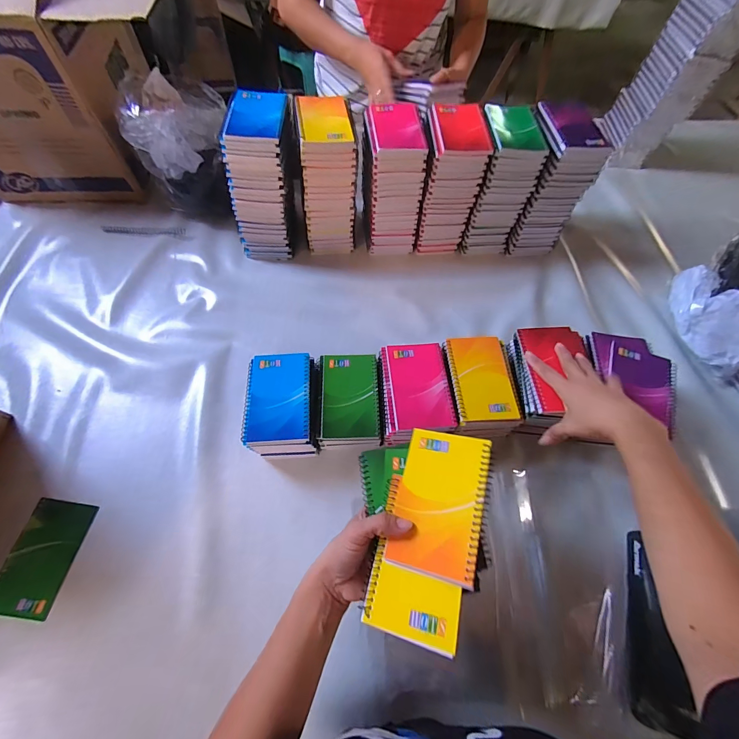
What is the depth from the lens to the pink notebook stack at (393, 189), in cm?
64.8
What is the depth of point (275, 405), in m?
0.475
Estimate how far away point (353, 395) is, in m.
0.494
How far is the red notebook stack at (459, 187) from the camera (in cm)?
65.2
